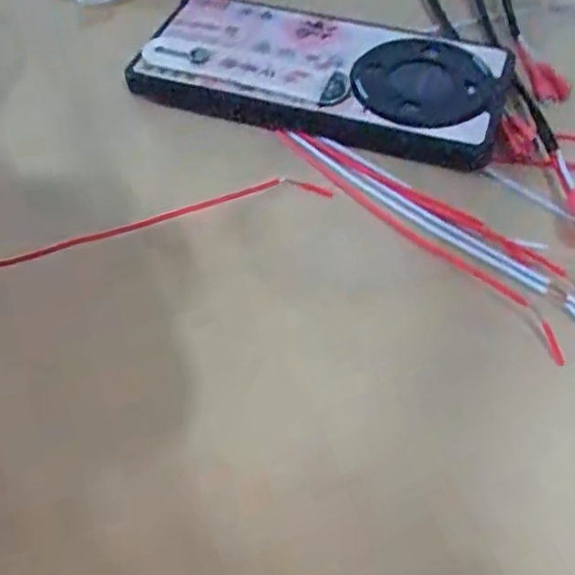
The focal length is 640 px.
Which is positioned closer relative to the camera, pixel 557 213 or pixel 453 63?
pixel 557 213

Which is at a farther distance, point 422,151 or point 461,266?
point 422,151

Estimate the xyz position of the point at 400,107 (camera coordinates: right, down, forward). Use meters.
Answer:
(0.047, -0.075, 0.264)

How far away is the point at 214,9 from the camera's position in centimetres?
31.7

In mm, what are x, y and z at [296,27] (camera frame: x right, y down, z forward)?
(4, -123, 301)

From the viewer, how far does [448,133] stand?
10.15 inches

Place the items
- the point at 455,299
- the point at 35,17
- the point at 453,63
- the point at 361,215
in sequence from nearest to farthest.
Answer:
the point at 455,299, the point at 361,215, the point at 453,63, the point at 35,17

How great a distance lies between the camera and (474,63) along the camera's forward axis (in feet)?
0.93

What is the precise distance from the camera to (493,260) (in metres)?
0.23

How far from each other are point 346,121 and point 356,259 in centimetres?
6.5

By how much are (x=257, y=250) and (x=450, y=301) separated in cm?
7.3

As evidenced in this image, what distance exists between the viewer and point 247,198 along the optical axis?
0.837 feet

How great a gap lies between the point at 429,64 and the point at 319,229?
0.10m

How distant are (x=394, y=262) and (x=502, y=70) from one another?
116 mm

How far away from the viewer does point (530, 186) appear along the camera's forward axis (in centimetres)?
25.6

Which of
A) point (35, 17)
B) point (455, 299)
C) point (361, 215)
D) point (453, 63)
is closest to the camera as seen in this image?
point (455, 299)

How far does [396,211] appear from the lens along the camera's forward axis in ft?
0.81

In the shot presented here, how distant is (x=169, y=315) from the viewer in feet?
0.75

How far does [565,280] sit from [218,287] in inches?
4.88

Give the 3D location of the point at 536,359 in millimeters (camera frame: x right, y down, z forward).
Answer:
(82, 24, 209)

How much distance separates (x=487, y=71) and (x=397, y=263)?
110 mm

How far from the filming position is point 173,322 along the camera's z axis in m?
0.23

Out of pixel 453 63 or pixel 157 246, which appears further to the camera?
pixel 453 63
